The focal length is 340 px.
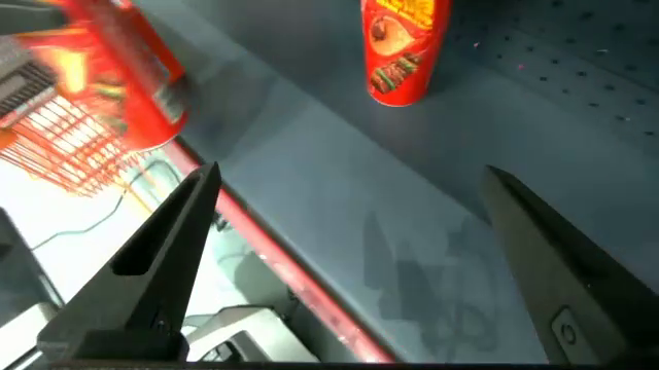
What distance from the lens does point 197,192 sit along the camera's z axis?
0.328 ft

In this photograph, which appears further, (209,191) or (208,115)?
(208,115)

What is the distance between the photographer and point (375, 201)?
344mm

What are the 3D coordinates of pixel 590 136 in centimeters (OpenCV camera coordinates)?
(25.8, -4.7, 33.0)

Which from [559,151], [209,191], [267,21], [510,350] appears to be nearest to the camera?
[209,191]

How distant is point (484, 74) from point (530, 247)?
1.137ft

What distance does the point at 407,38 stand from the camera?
285 millimetres

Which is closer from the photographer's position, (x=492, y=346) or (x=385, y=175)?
(x=492, y=346)

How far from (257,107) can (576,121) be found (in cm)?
33.9

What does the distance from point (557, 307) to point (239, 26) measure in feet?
1.634

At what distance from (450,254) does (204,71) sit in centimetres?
37.0

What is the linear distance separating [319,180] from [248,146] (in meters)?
0.094

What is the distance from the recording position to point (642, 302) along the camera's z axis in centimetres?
6.9

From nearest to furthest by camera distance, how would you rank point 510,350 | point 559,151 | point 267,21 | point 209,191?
point 209,191, point 510,350, point 559,151, point 267,21

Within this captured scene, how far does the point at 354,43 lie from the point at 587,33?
0.807 ft

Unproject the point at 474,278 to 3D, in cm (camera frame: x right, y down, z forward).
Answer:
(13.1, 8.4, 30.1)

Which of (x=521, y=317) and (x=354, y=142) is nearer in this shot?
(x=521, y=317)

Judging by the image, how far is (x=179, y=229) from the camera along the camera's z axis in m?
0.087

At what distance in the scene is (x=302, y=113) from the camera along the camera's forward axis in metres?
0.398

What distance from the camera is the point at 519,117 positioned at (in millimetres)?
363

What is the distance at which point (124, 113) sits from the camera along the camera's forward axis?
10.93 inches

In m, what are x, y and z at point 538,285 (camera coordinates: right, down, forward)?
(0.055, 0.027, 0.088)

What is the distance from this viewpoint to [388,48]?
30.5cm
